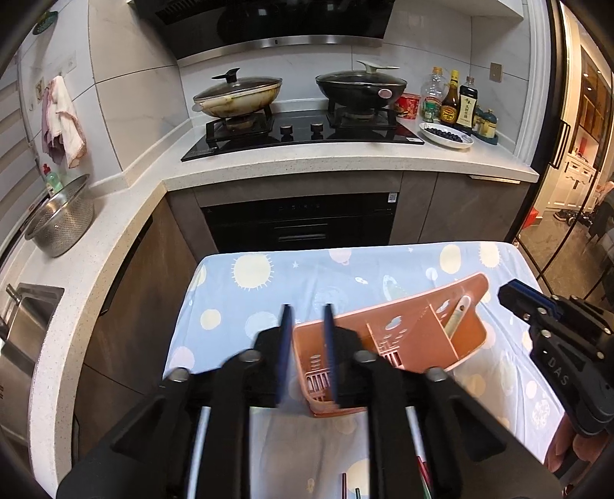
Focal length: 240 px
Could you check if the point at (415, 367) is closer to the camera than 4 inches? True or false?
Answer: false
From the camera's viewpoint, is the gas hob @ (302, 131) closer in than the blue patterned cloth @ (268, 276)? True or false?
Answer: false
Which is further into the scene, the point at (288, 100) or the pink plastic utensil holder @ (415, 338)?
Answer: the point at (288, 100)
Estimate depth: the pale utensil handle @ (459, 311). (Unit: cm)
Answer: 20.6 centimeters
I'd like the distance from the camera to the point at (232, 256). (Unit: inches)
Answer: 15.0 inches
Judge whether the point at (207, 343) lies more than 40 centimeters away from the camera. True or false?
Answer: false
